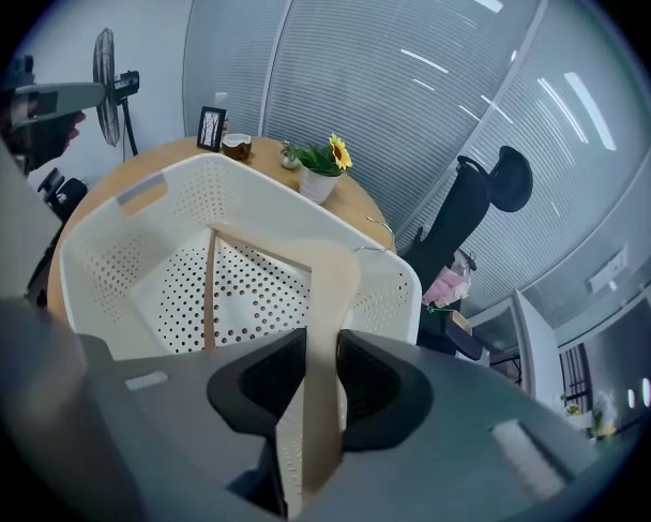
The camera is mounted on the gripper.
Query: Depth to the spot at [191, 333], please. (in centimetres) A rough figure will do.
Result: 18 cm
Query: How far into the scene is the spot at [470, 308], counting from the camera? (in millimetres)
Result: 1040 mm
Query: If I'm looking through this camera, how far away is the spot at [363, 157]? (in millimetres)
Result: 728 mm
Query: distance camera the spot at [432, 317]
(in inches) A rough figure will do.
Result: 27 in
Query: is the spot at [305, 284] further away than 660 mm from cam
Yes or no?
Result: no
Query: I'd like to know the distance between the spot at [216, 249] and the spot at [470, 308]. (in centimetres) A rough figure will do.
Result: 164 cm
